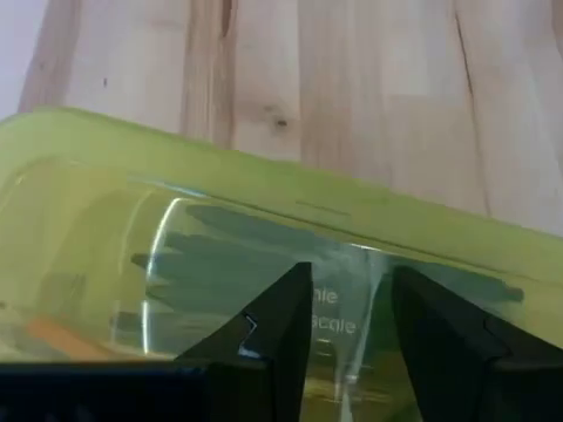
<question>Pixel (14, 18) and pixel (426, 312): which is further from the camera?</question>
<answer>pixel (14, 18)</answer>
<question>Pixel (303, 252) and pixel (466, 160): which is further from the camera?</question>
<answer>pixel (466, 160)</answer>
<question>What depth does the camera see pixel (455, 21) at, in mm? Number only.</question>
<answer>153</answer>
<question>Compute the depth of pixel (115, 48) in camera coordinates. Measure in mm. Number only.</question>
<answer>144</answer>
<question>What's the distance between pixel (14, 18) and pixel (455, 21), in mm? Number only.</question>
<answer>169</answer>
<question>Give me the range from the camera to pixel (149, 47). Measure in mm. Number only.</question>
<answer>144</answer>
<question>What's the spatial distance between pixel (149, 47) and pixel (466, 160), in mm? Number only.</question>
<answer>124</answer>
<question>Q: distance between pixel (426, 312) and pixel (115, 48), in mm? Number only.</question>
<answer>138</answer>
